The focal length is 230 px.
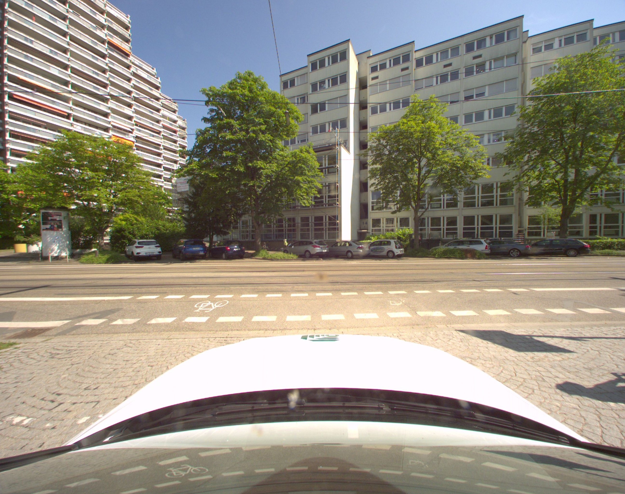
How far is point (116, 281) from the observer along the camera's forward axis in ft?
29.4

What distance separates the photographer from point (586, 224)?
27.0 metres

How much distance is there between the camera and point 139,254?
55.8 ft

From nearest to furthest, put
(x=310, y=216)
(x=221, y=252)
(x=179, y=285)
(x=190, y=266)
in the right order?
(x=179, y=285)
(x=190, y=266)
(x=221, y=252)
(x=310, y=216)

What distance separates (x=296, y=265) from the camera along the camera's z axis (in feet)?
45.2

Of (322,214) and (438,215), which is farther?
(438,215)

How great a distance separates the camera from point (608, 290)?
670 cm

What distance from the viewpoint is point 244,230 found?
109 ft

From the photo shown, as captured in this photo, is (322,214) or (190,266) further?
(322,214)

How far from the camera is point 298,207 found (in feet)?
93.6

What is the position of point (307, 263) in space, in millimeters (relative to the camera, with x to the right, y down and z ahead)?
(-573, 1106, 14868)

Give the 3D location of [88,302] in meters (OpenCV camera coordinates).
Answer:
(-6.06, 1.50, 6.21)

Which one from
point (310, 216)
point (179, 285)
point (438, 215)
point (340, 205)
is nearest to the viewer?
point (179, 285)

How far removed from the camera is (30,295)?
6.83 m

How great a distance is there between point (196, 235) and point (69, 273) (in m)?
13.6

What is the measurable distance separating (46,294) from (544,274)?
56.6 feet

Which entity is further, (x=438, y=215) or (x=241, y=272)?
(x=438, y=215)

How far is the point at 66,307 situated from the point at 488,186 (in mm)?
38476

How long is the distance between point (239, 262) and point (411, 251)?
13931 mm

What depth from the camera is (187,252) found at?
17215 mm

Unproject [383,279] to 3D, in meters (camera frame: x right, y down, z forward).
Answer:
(2.44, 1.22, 8.61)

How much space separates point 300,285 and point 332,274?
239 cm

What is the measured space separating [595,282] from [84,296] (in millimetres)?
15926
